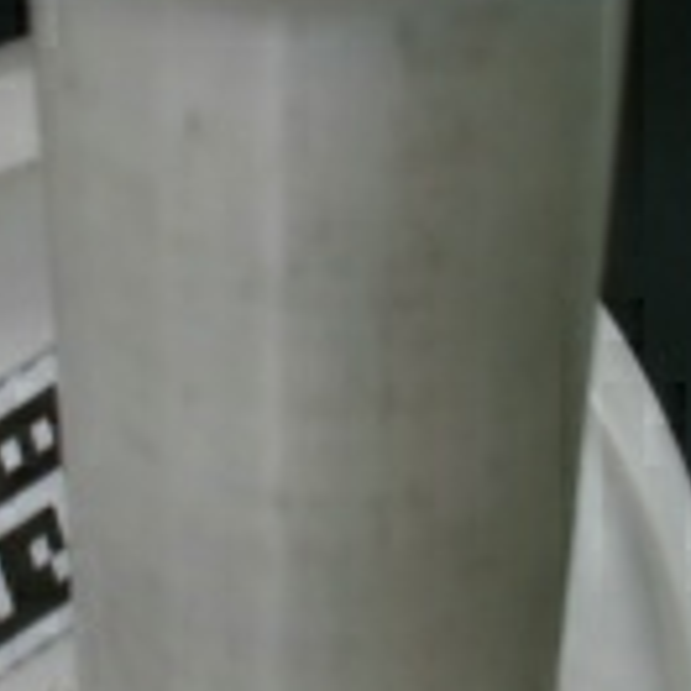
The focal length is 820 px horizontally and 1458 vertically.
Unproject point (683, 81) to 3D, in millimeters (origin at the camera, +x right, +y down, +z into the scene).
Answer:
(53, -23, 137)

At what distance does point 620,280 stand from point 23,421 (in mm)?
96

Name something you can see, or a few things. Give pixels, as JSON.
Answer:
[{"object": "short cylindrical leg", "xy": [311, 363]}]

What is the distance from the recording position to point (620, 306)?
141 mm

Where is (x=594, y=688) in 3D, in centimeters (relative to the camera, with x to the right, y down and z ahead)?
(4.3, 3.4, 14.8)

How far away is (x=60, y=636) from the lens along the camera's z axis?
0.425 ft

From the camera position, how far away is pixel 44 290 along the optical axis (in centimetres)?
11.9

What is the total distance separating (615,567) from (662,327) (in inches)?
0.94

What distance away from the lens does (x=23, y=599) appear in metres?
0.13

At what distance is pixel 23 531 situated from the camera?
0.411 ft

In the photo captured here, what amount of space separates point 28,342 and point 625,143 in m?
0.09

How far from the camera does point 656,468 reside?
13.0cm

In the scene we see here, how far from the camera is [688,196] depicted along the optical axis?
5.52 inches

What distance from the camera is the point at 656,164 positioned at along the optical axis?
0.14 m
